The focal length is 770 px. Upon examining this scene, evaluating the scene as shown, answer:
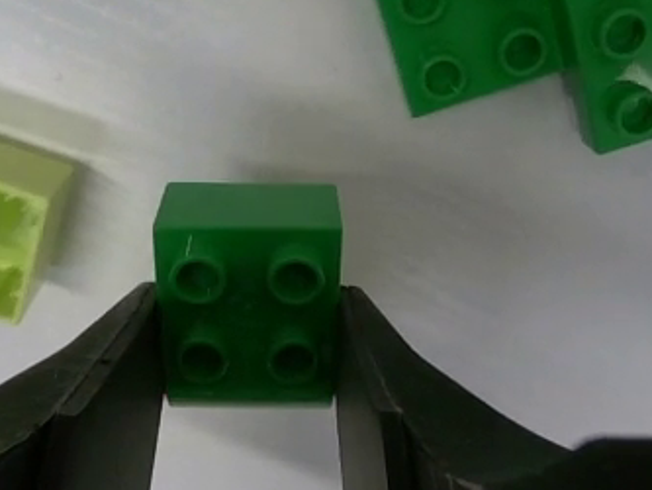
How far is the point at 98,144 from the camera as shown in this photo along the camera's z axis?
167 mm

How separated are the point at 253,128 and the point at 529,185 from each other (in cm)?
6.3

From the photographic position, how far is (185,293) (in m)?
0.128

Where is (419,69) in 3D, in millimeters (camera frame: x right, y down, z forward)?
(18, -35, 152)

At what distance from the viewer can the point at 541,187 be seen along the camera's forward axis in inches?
6.91

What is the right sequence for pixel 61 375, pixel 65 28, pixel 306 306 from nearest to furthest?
pixel 61 375 → pixel 306 306 → pixel 65 28

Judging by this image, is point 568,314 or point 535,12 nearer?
point 535,12

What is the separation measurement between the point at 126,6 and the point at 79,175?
0.040 metres

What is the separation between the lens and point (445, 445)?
7.5 centimetres

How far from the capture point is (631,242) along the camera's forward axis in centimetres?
18.3

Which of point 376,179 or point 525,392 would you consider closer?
point 376,179

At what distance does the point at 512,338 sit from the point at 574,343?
1.6 cm

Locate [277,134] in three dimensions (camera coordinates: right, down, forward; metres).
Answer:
(-0.011, -0.024, 0.167)

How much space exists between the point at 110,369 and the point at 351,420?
3.7cm

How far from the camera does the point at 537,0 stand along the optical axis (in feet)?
0.483

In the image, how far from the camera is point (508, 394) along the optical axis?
20.1cm

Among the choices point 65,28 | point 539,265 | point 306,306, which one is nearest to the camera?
point 306,306

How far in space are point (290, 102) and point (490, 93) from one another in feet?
0.136

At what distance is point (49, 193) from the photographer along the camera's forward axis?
5.95 inches

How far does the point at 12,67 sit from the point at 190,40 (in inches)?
1.53

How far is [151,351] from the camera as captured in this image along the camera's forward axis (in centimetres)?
12.6

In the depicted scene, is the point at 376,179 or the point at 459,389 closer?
the point at 459,389

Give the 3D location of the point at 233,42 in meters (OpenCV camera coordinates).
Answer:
(-0.019, -0.042, 0.158)
